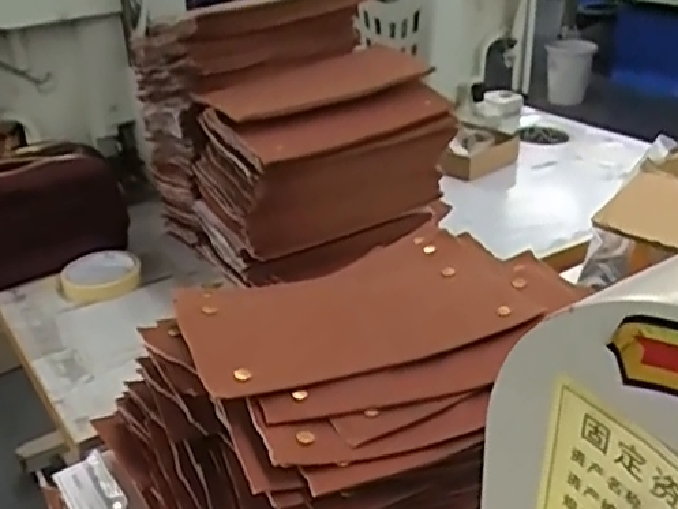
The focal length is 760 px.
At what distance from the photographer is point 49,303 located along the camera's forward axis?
2.669 ft

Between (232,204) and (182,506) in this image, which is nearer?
(182,506)

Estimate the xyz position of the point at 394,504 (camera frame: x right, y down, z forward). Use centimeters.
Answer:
(3.4, 15.3, 47.0)

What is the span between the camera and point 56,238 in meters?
0.844

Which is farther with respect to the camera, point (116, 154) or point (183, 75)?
point (116, 154)

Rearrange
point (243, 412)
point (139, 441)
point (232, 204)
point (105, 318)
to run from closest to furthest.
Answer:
point (243, 412), point (139, 441), point (232, 204), point (105, 318)

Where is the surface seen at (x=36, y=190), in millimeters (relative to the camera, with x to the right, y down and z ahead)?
(-329, -70, 819)

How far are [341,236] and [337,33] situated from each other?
9.81 inches

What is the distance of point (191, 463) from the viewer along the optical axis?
1.709ft

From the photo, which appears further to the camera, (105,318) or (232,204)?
(105,318)

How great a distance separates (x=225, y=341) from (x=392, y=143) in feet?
1.076

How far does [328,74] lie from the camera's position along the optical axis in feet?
2.782

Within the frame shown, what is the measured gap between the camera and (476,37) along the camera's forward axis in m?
1.281

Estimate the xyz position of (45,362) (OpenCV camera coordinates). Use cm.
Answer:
(-28.3, 10.4, 73.0)

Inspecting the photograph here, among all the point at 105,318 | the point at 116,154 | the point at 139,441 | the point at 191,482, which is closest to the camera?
the point at 191,482

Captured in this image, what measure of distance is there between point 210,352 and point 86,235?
393mm

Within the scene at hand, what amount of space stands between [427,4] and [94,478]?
2.618ft

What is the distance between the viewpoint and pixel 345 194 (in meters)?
0.775

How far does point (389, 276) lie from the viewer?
25.20 inches

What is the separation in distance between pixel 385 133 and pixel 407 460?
0.397 meters

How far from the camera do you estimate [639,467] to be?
0.493 ft

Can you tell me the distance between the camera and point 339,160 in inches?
29.50

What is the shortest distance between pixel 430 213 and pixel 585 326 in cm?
75.0
